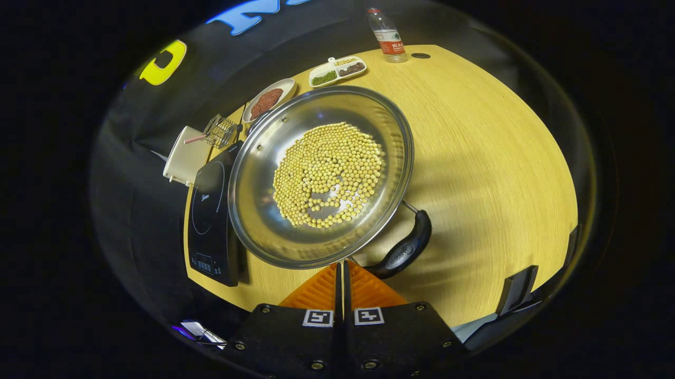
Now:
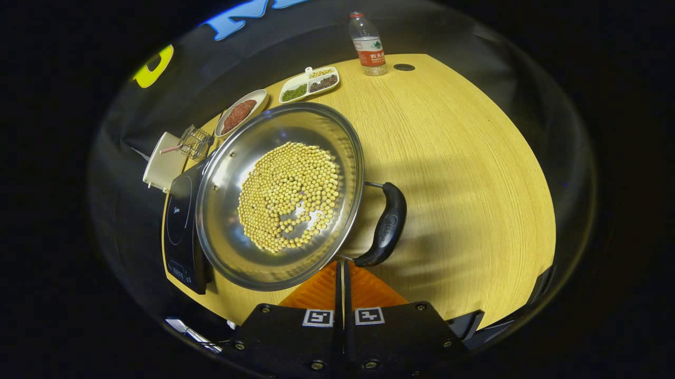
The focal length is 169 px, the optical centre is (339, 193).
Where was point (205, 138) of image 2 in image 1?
[232, 126]
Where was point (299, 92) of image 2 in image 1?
[329, 78]
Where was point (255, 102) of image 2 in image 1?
[282, 90]
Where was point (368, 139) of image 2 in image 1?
[408, 111]
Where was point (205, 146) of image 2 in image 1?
[233, 133]
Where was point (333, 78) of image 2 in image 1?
[359, 64]
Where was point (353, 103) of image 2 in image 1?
[385, 84]
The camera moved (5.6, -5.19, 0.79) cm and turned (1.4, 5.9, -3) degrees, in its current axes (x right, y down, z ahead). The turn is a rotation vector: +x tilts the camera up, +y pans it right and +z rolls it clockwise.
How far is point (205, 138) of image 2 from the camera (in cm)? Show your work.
In image 1: (232, 126)
Lens distortion: too large to triangulate
Depth ~ 39.4 cm
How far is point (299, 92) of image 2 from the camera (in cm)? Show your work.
In image 1: (329, 78)
Lens distortion: too large to triangulate
Depth ~ 34.1 cm
